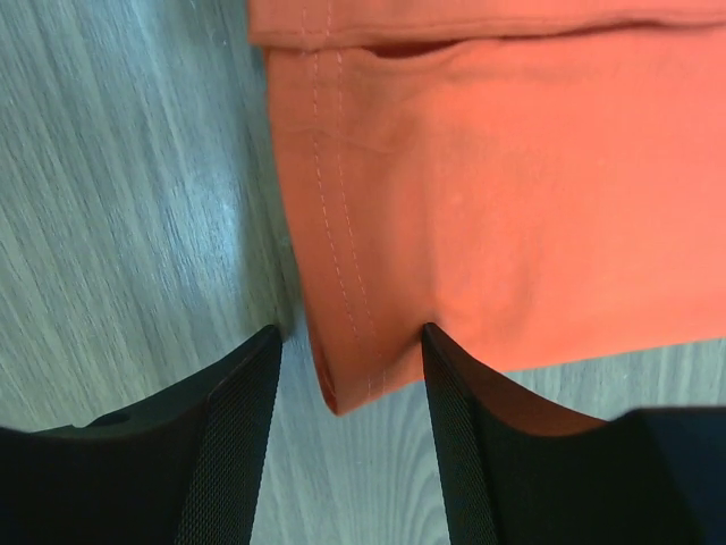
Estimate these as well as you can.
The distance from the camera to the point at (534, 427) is 6.6 cm.
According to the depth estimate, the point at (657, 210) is 14.0 cm from the camera.
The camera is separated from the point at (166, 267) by 13.7 cm.
